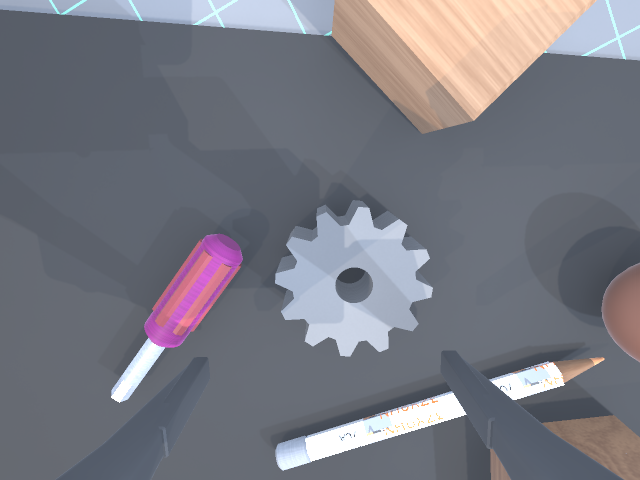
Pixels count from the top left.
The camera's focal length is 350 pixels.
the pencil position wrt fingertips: 1.6 inches to the right, then 1.2 inches down, then 0.6 inches forward.
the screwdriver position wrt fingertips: 2.0 inches to the left, then 0.8 inches up, then 0.2 inches forward.
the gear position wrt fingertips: 0.5 inches to the right, then 0.9 inches up, then 0.2 inches forward.
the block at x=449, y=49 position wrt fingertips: 1.1 inches to the right, then 3.7 inches up, then 1.1 inches back.
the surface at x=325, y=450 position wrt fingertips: 0.0 inches to the right, then 1.9 inches down, then 0.6 inches forward.
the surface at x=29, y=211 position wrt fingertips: 4.5 inches to the left, then 2.1 inches up, then 0.8 inches forward.
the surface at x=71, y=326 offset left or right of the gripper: 4.1 inches to the left.
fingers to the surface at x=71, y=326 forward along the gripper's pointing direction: 0.9 inches.
